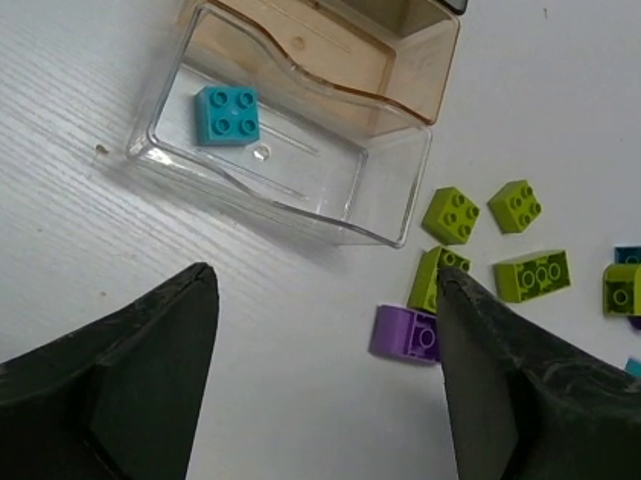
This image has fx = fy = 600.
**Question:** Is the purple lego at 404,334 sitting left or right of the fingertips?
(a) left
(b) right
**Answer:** b

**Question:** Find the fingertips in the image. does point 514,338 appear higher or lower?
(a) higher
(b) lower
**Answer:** b

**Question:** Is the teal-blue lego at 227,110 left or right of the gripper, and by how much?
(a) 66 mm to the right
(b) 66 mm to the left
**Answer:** b

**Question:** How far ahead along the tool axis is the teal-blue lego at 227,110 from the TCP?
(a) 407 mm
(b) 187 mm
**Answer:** b

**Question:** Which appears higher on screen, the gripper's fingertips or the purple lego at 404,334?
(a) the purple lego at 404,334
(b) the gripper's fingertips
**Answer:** b

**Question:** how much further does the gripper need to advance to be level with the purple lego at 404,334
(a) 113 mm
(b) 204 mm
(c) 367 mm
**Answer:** a

